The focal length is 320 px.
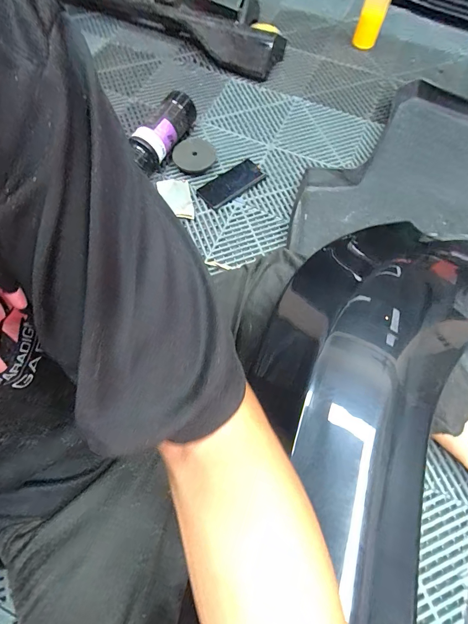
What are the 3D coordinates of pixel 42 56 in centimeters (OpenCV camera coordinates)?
(-7.0, -9.4, 11.9)

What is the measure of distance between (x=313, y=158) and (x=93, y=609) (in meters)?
0.872

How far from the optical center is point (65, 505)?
35.1 cm

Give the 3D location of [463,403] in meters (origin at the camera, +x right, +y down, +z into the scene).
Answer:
(0.321, 0.128, 0.452)

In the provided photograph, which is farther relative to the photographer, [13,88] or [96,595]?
[96,595]

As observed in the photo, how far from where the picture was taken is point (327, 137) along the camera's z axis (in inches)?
32.34

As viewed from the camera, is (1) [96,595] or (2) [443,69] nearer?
(1) [96,595]

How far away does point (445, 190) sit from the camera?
770 mm

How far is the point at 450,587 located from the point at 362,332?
0.391 m

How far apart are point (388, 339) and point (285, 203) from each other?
14.73 inches

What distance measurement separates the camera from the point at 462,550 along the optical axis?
19.43 inches

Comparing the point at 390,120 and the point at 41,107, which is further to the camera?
the point at 390,120

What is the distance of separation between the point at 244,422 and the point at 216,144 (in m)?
0.773

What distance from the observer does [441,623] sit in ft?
1.503

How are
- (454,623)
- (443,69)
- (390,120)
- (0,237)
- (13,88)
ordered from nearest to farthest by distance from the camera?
(13,88)
(0,237)
(454,623)
(390,120)
(443,69)

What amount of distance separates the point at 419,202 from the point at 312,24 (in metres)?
0.796

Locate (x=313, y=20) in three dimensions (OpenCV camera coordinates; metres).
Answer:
(0.267, -0.973, 1.082)

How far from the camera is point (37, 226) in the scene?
14.1 centimetres

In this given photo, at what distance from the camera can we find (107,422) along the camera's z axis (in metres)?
0.161

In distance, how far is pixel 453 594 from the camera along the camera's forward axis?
47.3 centimetres

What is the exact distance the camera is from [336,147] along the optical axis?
2.641 ft

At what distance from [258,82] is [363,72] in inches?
11.97

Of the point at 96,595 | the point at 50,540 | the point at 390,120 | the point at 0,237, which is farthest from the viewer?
the point at 390,120
